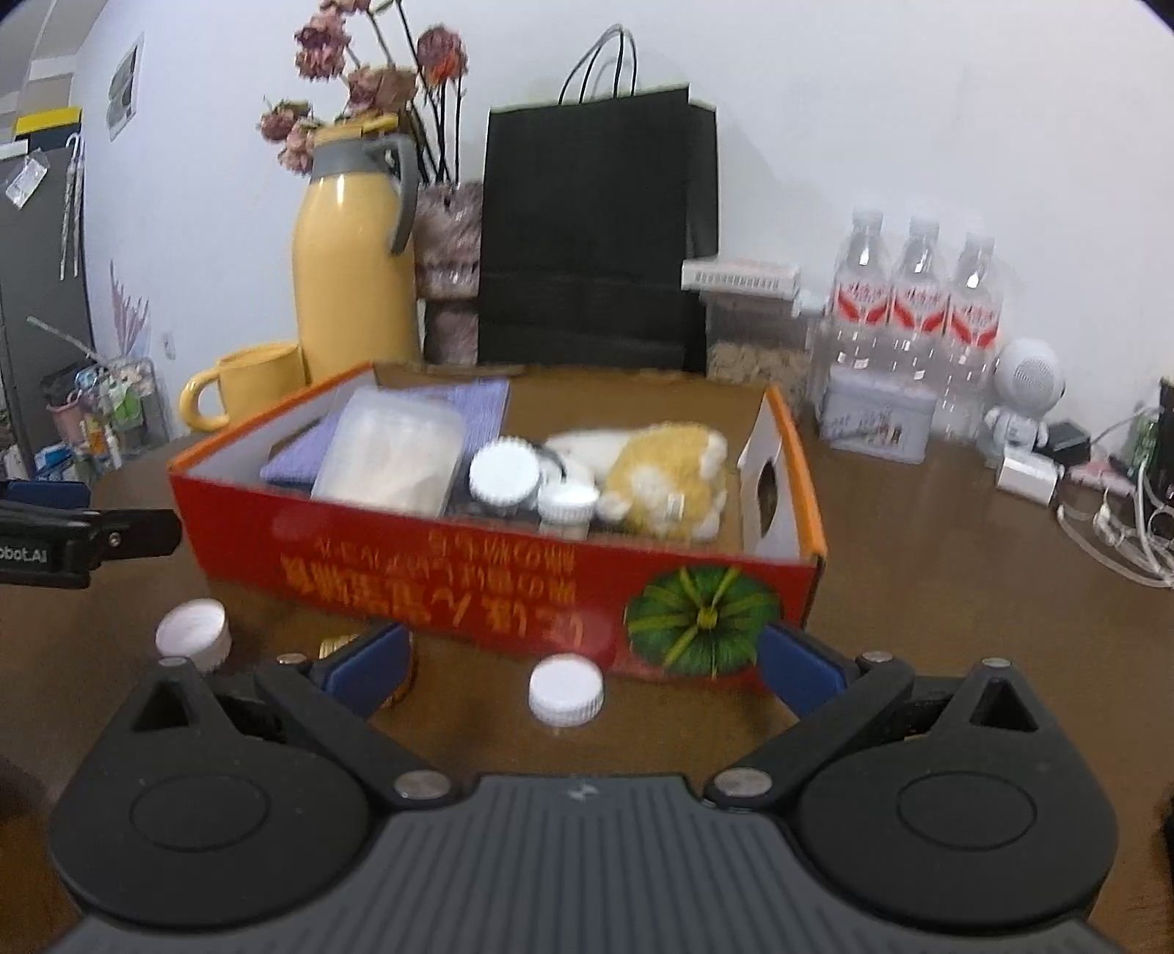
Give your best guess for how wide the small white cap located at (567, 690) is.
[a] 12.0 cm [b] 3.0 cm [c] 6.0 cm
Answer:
[b]
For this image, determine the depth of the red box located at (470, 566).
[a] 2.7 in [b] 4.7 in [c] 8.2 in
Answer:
[c]
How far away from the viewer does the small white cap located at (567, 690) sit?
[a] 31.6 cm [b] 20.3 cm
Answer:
[b]
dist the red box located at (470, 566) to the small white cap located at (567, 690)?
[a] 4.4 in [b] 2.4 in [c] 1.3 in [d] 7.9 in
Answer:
[b]
